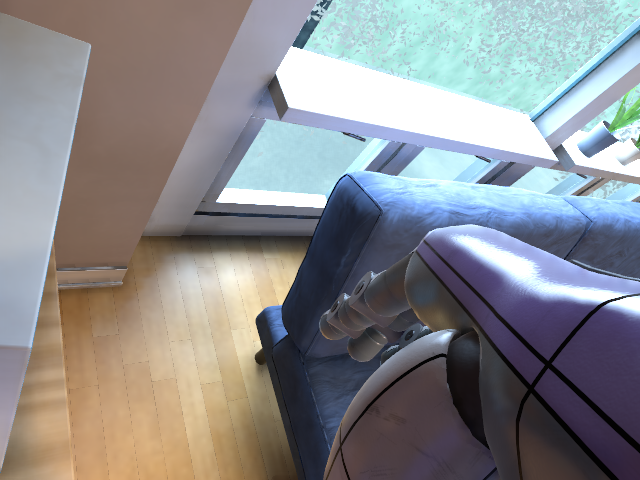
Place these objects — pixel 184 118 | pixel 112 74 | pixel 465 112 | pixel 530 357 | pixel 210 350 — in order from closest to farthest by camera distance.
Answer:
pixel 530 357 → pixel 112 74 → pixel 184 118 → pixel 210 350 → pixel 465 112

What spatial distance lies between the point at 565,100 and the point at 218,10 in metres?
1.46

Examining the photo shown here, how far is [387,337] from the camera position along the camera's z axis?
21.1 cm

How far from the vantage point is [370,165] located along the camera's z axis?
159.5 centimetres

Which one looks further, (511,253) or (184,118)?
(184,118)

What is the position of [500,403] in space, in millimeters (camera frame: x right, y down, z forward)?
(27, 24, 70)

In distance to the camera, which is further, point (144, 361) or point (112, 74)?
point (144, 361)

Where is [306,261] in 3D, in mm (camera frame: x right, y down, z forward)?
(-31, 49, 1088)

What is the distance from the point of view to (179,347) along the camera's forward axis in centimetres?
137.1

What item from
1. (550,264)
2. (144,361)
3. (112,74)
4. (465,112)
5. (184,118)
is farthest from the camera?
(465,112)

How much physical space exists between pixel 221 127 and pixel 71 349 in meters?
0.69

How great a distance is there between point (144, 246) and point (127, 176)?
20.54 inches

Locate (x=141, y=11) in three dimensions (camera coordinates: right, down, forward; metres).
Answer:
(-0.265, -0.339, 0.703)

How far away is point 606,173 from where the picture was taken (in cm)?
202.1

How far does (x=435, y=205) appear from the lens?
1002mm

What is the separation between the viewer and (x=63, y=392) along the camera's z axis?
761 mm

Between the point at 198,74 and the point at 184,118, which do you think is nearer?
the point at 198,74

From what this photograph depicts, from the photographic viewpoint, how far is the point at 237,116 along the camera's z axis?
3.847 feet

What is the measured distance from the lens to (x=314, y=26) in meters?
6.25

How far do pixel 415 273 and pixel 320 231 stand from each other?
0.91 metres

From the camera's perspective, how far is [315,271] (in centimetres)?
105.5

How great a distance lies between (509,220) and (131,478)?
1.10 m

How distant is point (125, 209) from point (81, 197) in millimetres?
106
